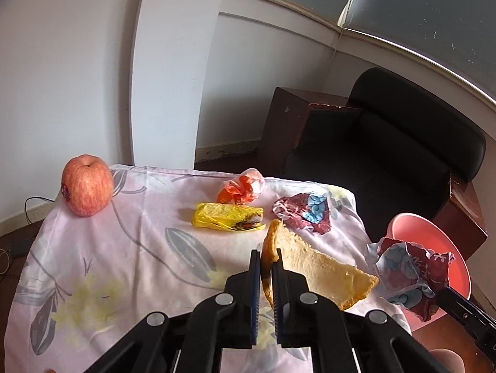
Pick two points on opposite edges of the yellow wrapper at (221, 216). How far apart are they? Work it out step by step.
Actual size ≈ 9.0 cm
Edge pixels: (194, 214), (261, 220)
Size in the image = √((261 - 194)² + (220 - 214)²) = 67 px
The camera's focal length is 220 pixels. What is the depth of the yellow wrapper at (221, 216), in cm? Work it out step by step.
Depth = focal length · actual size / size in the image = 220 · 9.0 / 67 = 29.6 cm
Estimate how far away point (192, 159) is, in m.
0.937
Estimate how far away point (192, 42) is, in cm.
58.1
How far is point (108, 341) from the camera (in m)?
0.142
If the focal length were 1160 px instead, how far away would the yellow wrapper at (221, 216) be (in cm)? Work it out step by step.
Depth = focal length · actual size / size in the image = 1160 · 9.0 / 67 = 155.8 cm
